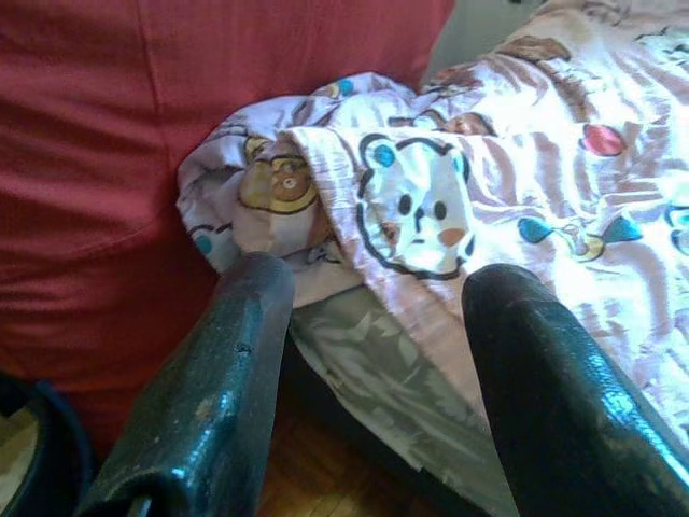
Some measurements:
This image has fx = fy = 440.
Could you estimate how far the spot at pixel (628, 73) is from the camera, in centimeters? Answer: About 84.7 cm
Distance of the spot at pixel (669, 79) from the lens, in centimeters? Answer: About 82.2 cm
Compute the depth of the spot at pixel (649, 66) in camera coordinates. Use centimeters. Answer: About 86.5 cm
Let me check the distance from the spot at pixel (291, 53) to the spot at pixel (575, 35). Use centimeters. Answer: About 77.8 cm
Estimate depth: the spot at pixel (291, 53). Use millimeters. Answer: About 590 mm
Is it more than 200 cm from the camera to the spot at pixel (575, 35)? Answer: No
